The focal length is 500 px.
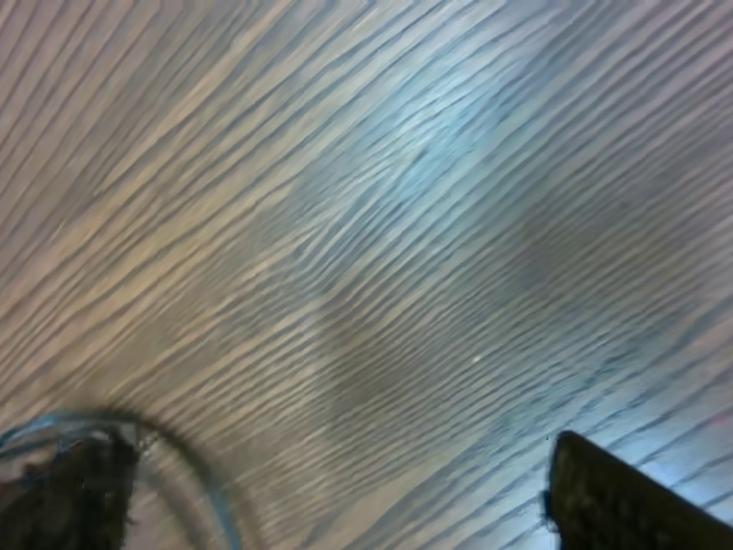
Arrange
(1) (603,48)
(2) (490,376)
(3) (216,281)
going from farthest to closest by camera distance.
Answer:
(3) (216,281), (2) (490,376), (1) (603,48)

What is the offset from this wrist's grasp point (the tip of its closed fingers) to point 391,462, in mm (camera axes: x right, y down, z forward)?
(13, 36, 91)

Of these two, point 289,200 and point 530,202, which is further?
point 289,200

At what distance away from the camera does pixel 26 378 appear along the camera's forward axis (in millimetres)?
227

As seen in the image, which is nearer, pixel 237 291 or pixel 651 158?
pixel 651 158

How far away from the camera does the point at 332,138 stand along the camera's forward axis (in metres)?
0.173

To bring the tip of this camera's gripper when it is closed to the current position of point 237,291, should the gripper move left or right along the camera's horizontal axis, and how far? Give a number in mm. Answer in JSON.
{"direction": "left", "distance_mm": 47}

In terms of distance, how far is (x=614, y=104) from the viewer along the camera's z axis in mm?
150

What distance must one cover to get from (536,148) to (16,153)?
214mm

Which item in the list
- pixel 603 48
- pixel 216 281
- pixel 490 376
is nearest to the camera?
pixel 603 48

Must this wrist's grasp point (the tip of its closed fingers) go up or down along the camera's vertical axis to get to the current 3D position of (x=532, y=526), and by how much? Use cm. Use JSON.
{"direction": "down", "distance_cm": 5.4}

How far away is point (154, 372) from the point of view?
20.8 cm

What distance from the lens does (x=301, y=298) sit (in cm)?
18.5

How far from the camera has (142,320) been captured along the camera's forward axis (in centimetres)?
20.5

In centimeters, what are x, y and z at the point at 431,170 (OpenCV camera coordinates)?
(2.1, -3.5, 16.7)

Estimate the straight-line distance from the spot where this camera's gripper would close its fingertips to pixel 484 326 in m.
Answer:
0.089

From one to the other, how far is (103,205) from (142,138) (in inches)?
1.35

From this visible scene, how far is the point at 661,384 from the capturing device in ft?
0.520

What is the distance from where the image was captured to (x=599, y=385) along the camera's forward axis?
16.3cm

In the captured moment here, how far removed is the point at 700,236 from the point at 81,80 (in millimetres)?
230

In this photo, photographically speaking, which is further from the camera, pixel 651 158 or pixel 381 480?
pixel 381 480

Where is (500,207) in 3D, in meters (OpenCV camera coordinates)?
(0.043, -0.022, 0.163)

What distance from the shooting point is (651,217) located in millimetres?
152

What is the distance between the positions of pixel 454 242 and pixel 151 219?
120mm

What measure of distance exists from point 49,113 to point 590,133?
0.209m

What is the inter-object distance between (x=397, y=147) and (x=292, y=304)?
6.9 centimetres

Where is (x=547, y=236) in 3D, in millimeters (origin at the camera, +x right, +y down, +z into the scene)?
(58, -13, 160)
